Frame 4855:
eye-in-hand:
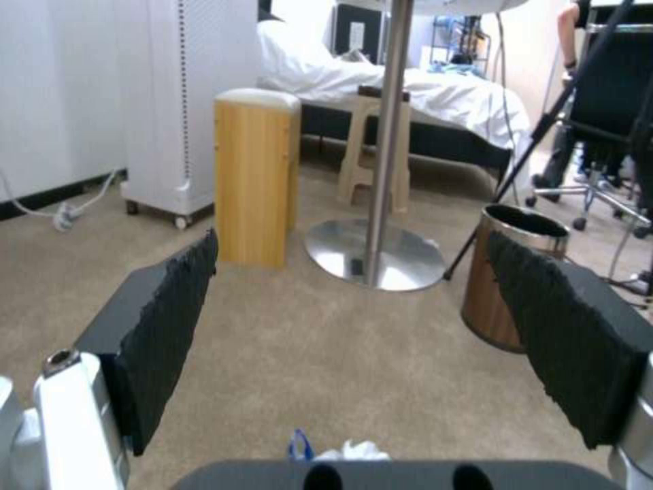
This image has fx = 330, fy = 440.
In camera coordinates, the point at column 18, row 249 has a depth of 41.7 inches.
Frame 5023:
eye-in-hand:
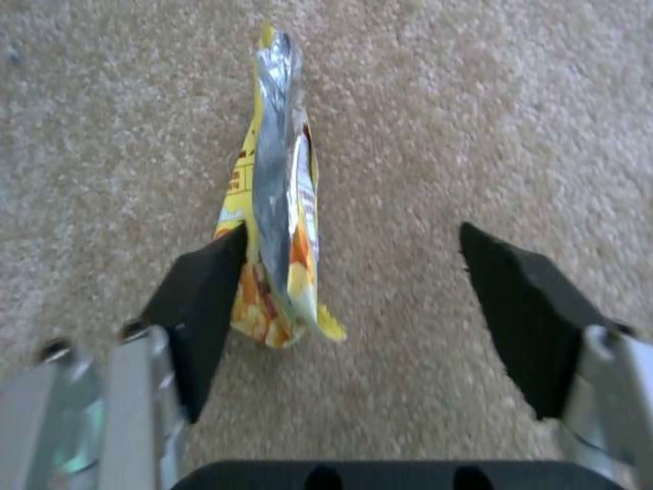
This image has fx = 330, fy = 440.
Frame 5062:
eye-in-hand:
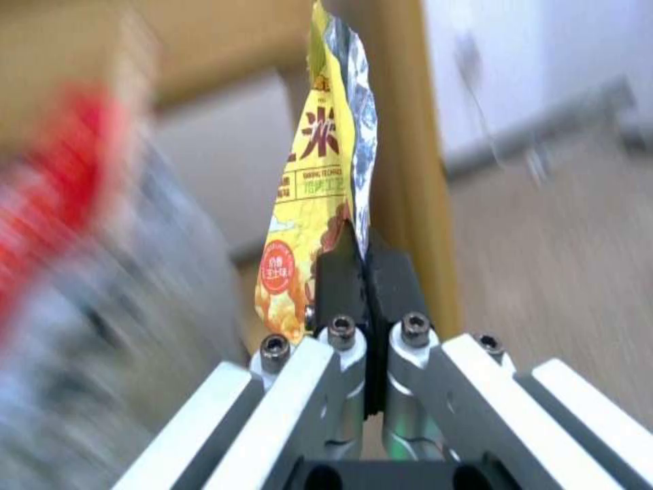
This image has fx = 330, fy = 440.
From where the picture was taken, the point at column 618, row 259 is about 23.5 inches away.
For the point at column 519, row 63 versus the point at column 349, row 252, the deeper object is the point at column 519, row 63.
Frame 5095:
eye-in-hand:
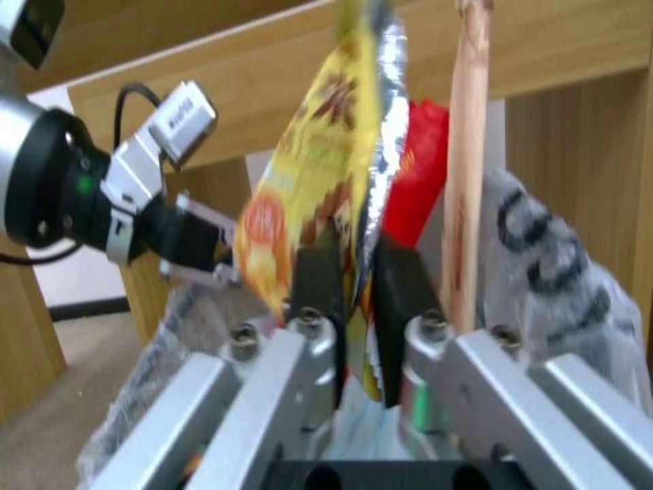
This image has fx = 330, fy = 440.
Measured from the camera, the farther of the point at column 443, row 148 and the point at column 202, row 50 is the point at column 202, row 50.
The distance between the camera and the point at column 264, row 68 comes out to 12.6 inches.
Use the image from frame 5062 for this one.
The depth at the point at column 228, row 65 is 14.5 inches.
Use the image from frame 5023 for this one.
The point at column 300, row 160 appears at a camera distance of 5.2 inches.
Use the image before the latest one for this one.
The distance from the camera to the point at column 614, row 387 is 16.2 inches.
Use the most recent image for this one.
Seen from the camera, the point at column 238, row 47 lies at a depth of 12.6 inches.
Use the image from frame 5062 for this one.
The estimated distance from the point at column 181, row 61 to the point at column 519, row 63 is 47.1 inches.
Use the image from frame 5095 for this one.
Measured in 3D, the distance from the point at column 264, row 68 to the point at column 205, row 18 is 16.0 inches.
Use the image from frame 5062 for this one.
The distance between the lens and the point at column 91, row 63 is 13.4 inches.
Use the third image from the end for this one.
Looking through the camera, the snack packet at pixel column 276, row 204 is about 4.8 inches away.
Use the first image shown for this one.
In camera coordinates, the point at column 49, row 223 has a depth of 48.7 inches.
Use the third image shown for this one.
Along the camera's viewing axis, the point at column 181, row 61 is 14.0 inches out.
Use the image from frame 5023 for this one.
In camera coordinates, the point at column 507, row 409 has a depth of 5.0 inches.
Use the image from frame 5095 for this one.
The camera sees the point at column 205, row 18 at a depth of 25.0 inches.
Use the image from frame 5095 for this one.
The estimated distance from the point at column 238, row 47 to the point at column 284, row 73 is 1.9 inches.
